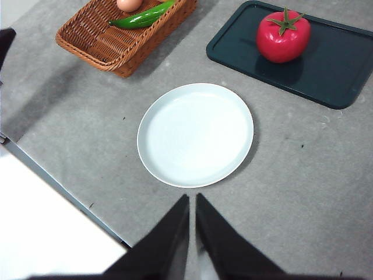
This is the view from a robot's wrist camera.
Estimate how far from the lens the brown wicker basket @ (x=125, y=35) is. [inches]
22.2 in.
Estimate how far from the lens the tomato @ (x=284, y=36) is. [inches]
15.7 in.
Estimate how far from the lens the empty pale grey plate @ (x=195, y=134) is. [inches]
16.6 in.
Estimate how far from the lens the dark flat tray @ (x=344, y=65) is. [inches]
16.7 in.
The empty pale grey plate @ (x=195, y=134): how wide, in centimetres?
18.6 cm.
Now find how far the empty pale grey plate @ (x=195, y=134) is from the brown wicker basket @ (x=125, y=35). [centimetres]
29.6 cm.
